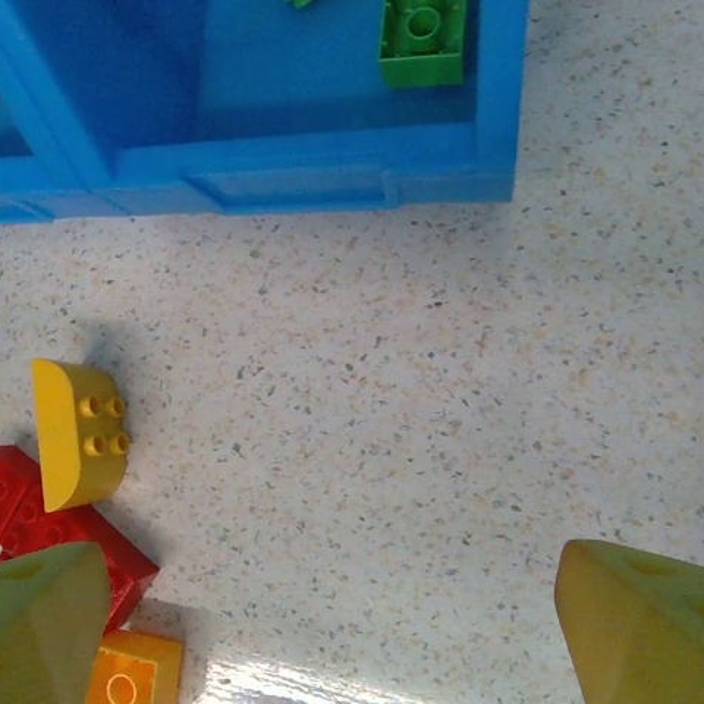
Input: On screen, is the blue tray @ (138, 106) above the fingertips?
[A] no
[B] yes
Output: B
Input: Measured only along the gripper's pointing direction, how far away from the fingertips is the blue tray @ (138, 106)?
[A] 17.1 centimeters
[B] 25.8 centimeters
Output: A
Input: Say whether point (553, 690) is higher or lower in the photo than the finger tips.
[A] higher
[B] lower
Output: B
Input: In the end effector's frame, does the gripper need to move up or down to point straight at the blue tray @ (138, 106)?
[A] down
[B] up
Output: B
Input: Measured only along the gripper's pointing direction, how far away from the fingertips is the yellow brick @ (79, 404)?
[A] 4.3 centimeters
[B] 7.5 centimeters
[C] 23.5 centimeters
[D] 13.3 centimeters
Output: D
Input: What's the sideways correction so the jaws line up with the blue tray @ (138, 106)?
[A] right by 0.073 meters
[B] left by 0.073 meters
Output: B
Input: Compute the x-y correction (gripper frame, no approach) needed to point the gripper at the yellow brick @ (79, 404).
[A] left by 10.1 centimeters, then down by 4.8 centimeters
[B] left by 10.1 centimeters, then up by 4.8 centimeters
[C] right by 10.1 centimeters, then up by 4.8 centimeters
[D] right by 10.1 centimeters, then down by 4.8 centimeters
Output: A
